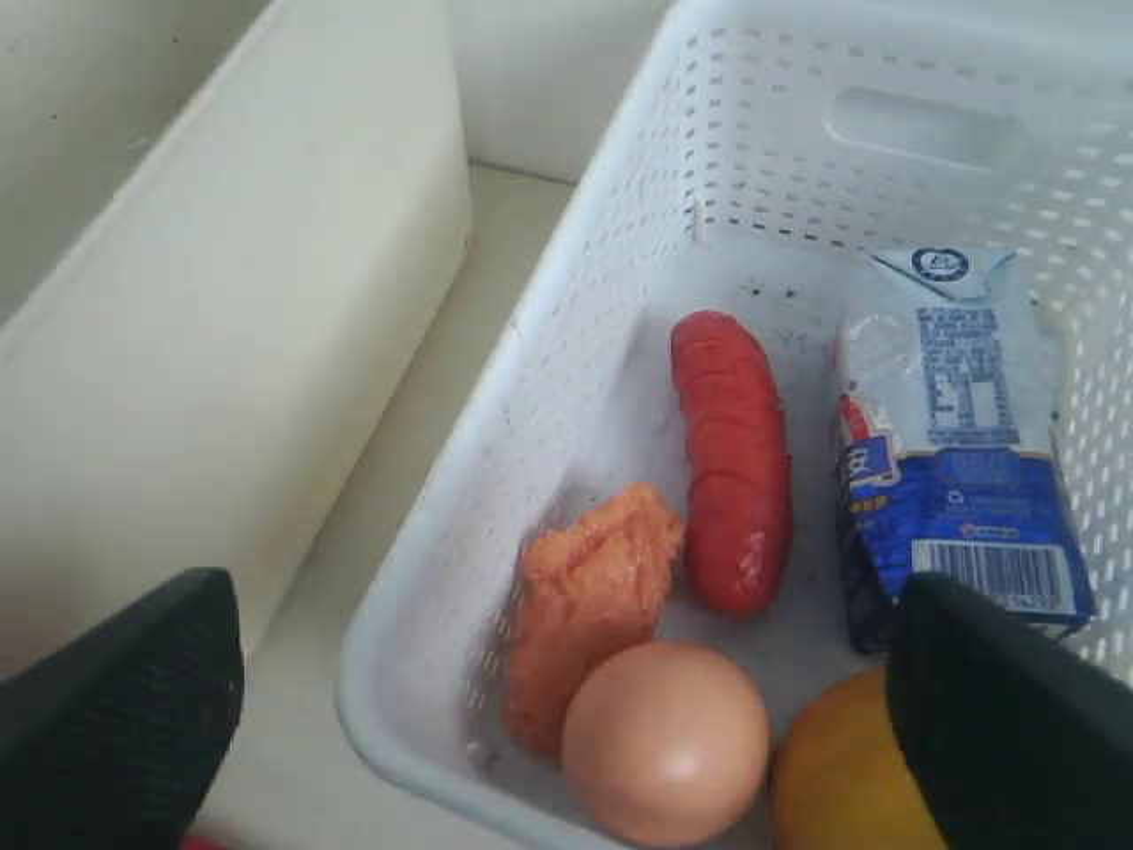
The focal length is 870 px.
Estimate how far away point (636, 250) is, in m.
0.253
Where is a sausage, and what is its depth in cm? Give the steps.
Location: (740, 517)
Opposite edges: (692, 466), (790, 459)
Apparent size = √((790 - 692)² + (466 - 459)²) = 98 px
Actual size ≈ 2.7 cm
Distance from the camera = focal length × actual size / apparent size = 870 × 2.7 / 98 = 24.0 cm
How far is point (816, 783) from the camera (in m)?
0.182
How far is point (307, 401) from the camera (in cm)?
21.8
